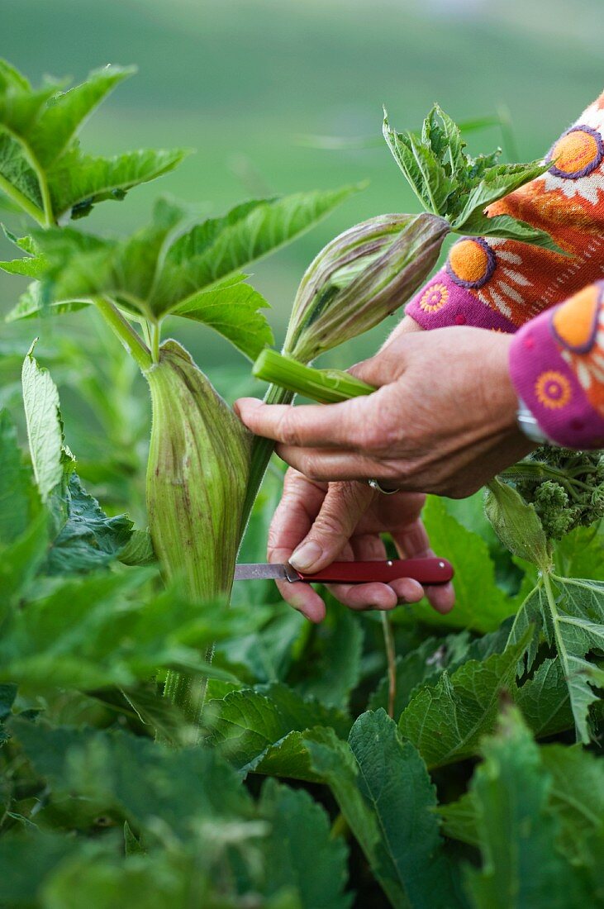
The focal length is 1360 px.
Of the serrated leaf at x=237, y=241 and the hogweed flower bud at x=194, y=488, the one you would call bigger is the hogweed flower bud.
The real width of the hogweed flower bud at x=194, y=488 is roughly 6.0 centimeters.
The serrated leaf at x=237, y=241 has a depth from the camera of 75.0 centimeters.
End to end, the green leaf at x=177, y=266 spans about 20.2 centimeters.
